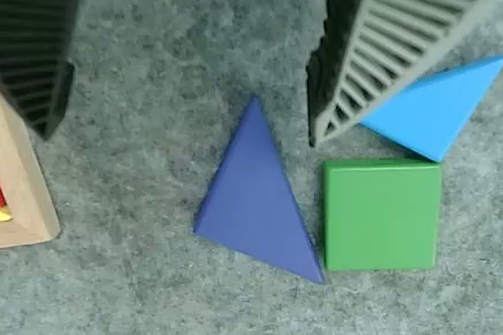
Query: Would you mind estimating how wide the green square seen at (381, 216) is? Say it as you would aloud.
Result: thirty-five millimetres
